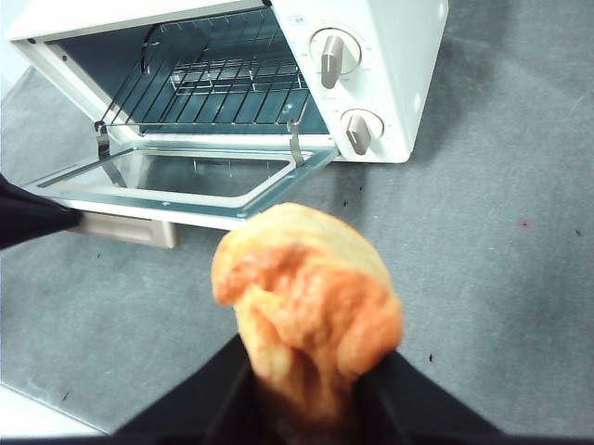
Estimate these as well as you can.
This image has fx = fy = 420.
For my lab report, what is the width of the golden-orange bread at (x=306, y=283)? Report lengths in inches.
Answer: About 1.3 inches.
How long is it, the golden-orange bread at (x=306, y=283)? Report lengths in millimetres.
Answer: 49 millimetres or so.
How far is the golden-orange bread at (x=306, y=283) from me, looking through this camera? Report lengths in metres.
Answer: The golden-orange bread at (x=306, y=283) sits about 0.082 metres away.
